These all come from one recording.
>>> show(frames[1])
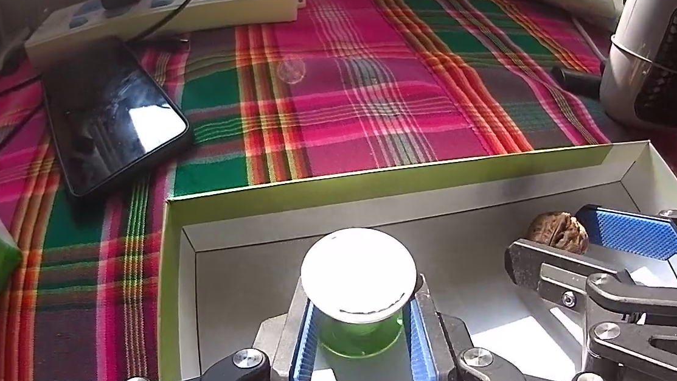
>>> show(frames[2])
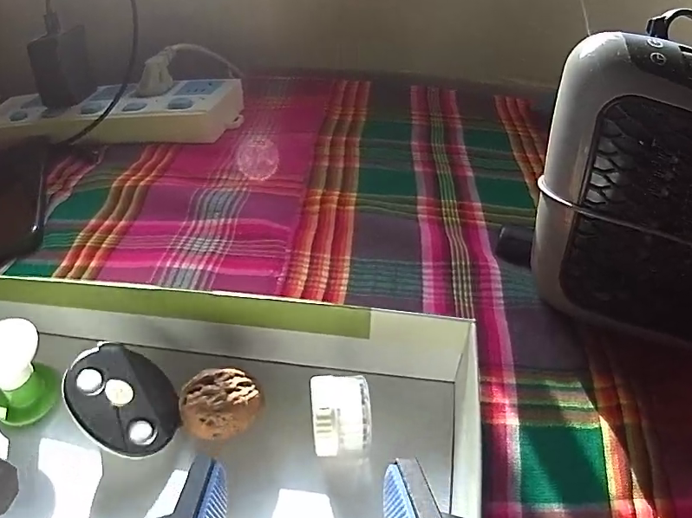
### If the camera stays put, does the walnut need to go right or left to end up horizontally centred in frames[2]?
right

